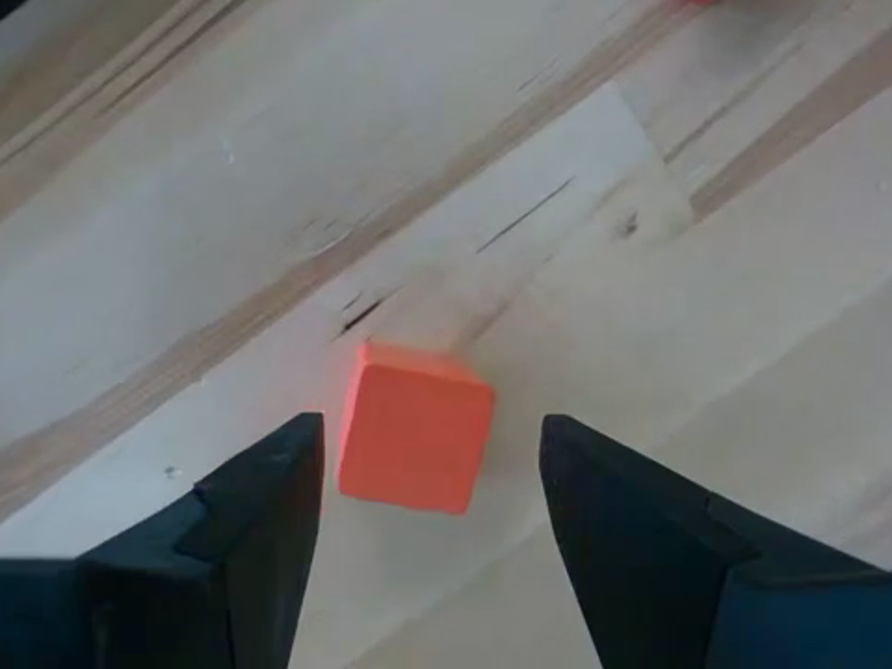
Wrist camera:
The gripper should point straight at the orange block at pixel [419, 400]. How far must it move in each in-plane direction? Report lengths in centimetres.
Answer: 0.4 centimeters to the left, 0.0 centimeters up
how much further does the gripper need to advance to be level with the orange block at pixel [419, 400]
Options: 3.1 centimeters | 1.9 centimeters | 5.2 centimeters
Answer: 1.9 centimeters
